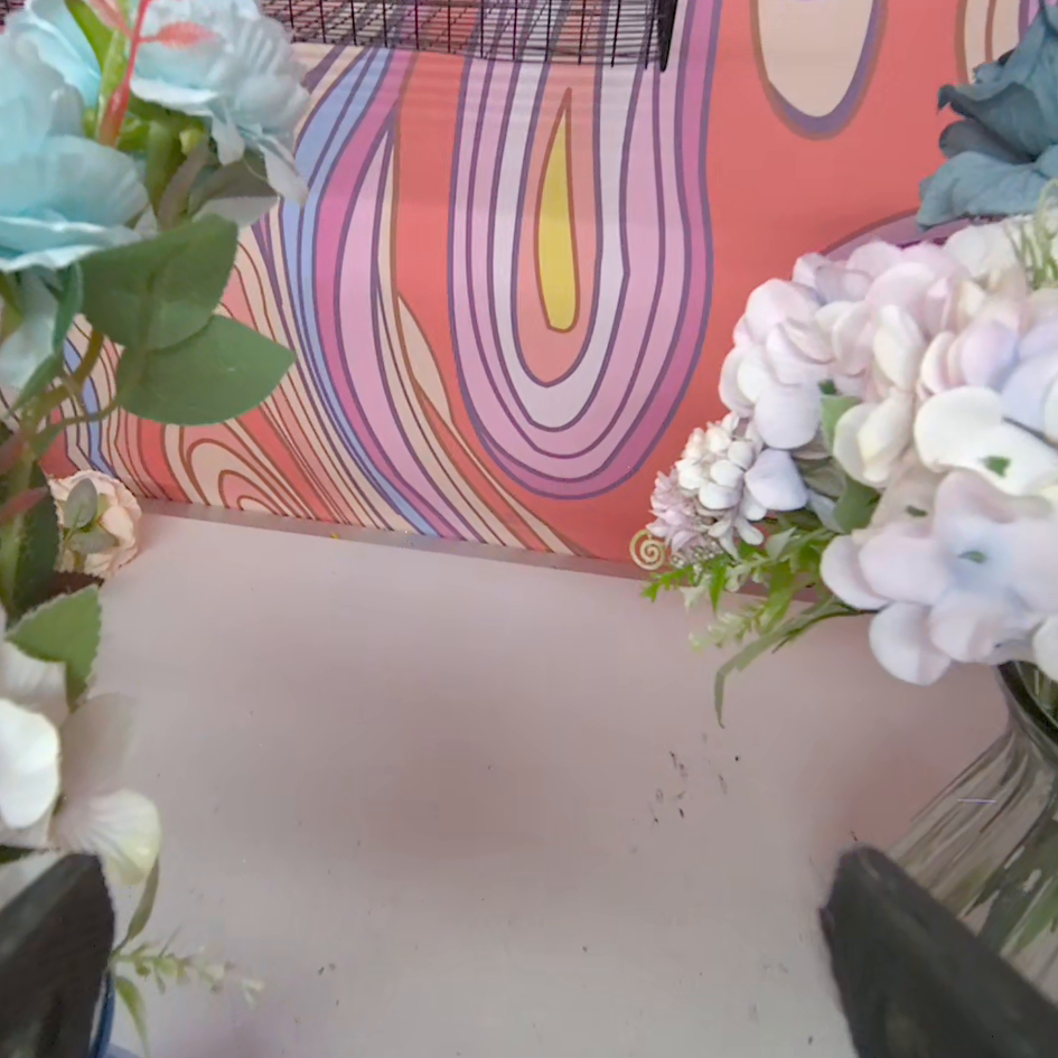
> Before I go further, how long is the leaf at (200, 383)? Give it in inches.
About 1.5 inches
